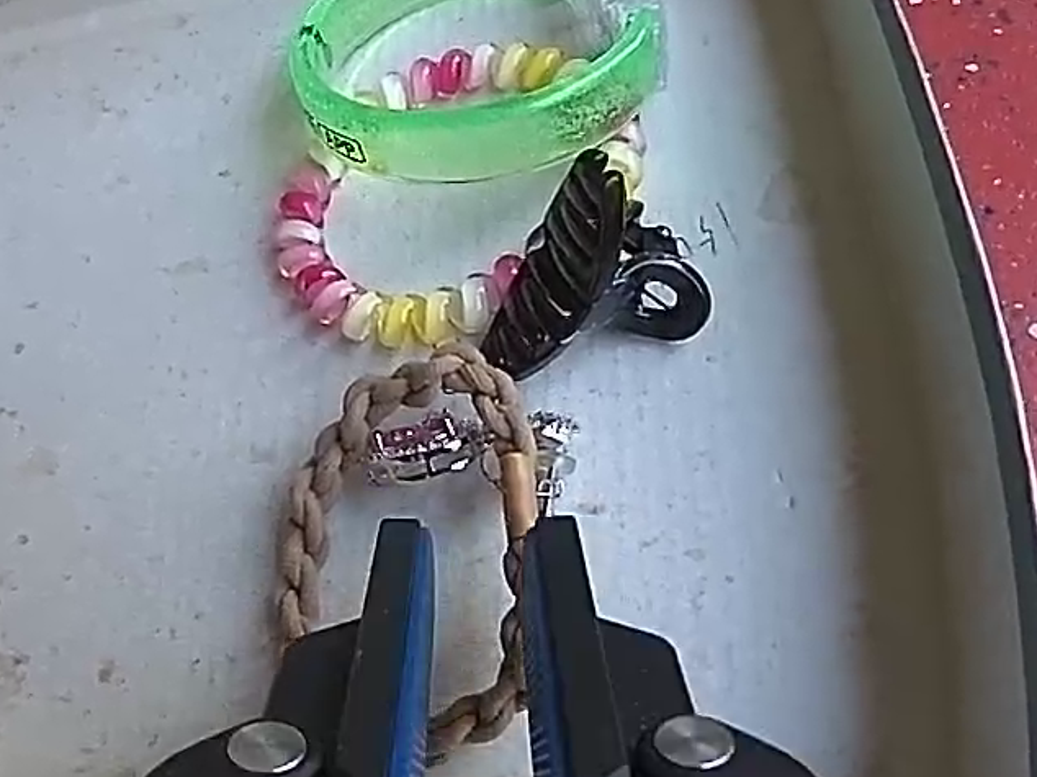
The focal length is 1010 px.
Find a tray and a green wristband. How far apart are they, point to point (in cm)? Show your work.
Tray: pixel (799, 493), depth ≈ 14.9 cm
Green wristband: pixel (489, 138), depth ≈ 17.2 cm
Difference in the image plane ≈ 7.5 cm
Depth difference = 17.2 − 14.9 = 2.3 cm
Total distance = √(difference in the image plane² + depth difference²) = √(7.5² + 2.3²) = 7.8 cm
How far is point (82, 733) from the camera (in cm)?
15.2
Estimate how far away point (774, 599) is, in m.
0.142
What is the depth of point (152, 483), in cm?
17.3
